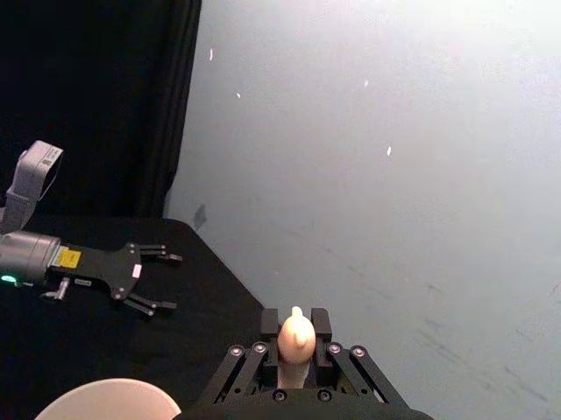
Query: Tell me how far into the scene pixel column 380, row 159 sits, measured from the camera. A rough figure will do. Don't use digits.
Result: Forty-nine centimetres
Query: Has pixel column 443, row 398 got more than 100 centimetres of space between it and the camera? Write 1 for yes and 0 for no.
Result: 0
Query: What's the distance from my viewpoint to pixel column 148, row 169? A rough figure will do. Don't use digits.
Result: One hundred centimetres
